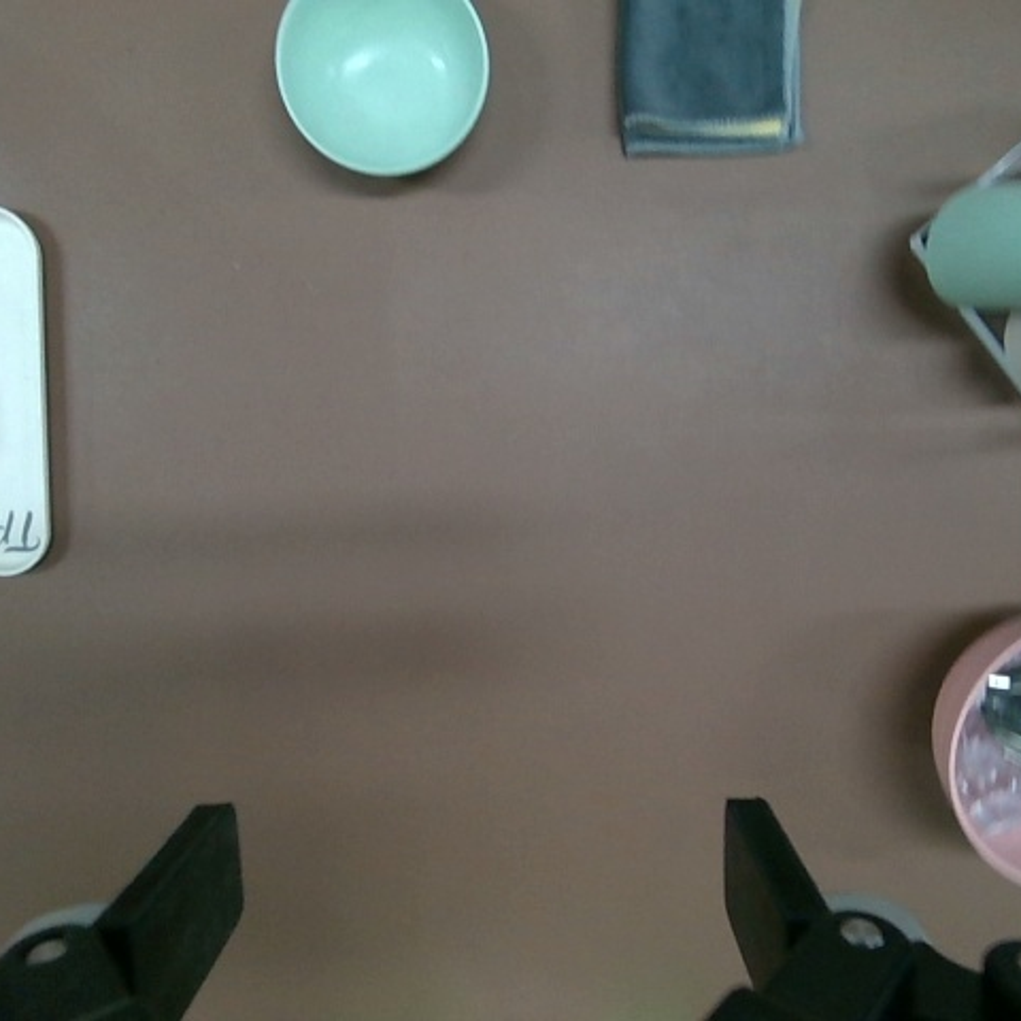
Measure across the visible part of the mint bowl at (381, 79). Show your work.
Physical size ≈ 13.4 cm
Opposite edges: (279, 89), (486, 89)
Size in the image = 486 - 279 = 207 px
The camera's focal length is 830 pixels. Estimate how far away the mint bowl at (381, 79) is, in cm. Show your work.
Depth = focal length × physical size / size in the image = 830 × 13.4 / 207 = 53.7 cm
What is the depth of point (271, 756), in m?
0.639
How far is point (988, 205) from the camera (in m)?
0.487
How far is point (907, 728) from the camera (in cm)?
63.2
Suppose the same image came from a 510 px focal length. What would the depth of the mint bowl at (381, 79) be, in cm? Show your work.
Depth = focal length × physical size / size in the image = 510 × 13.4 / 207 = 33.0 cm
